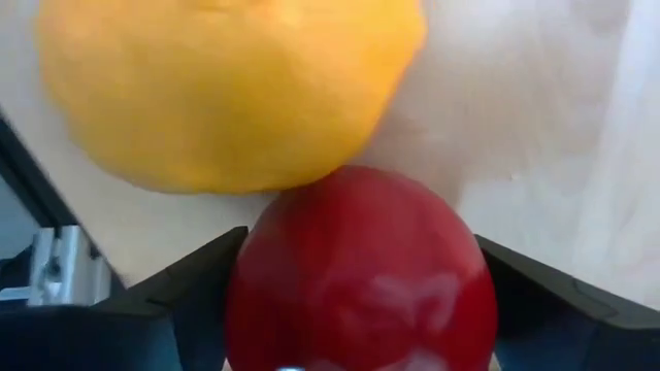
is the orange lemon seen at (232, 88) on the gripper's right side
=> No
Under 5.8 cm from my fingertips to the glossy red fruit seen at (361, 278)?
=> Yes
